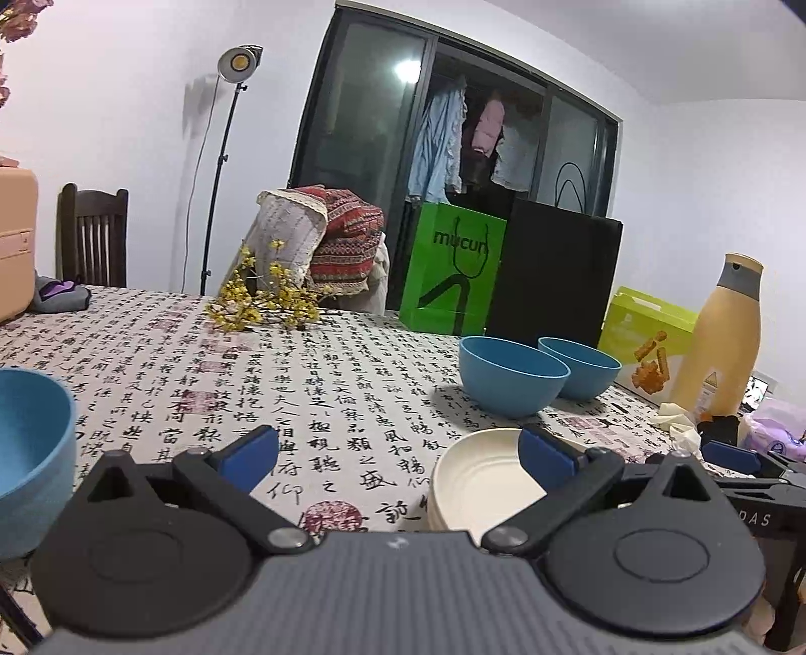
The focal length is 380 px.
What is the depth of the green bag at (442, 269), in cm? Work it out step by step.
Physical size ≈ 19.2 cm
Endpoints: (409, 262), (494, 280)
Apparent size = sqrt((494 - 409)^2 + (280 - 262)^2) = 87 px
Depth = focal length * physical size / apparent size = 380 * 19.2 / 87 = 83.9 cm
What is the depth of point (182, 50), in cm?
123.3
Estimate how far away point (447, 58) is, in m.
2.193
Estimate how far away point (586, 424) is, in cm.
47.1
